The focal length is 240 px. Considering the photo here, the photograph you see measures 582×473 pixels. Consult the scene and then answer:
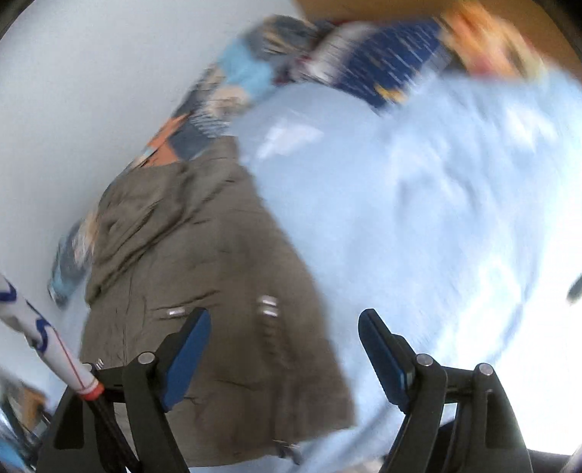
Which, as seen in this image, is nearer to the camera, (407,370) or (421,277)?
(407,370)

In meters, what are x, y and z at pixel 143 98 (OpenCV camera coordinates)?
(-0.745, -0.723, 0.867)

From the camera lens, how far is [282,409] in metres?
0.127

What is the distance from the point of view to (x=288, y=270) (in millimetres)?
195

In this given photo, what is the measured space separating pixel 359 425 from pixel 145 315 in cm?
28.7

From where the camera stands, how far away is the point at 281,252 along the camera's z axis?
0.208 meters

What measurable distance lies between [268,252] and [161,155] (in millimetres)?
696

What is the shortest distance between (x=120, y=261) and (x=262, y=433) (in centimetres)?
40.1

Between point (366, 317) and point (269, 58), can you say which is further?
point (269, 58)

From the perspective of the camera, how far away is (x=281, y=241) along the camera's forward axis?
0.221 metres

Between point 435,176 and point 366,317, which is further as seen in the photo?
point 435,176

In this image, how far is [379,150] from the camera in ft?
0.910

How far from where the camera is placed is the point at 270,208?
308 millimetres

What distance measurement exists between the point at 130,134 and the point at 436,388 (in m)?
1.412

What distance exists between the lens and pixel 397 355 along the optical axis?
0.069m

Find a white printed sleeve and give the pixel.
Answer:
[31,327]

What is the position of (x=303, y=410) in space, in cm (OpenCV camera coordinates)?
(0.9, 11.1, 11.9)

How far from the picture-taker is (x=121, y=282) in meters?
0.361

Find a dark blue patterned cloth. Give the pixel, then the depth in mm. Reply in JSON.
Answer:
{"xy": [394, 72], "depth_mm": 338}

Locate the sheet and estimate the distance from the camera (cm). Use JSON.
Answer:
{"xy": [440, 221], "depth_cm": 18.4}

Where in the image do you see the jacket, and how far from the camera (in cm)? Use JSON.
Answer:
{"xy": [211, 289], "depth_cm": 21.8}
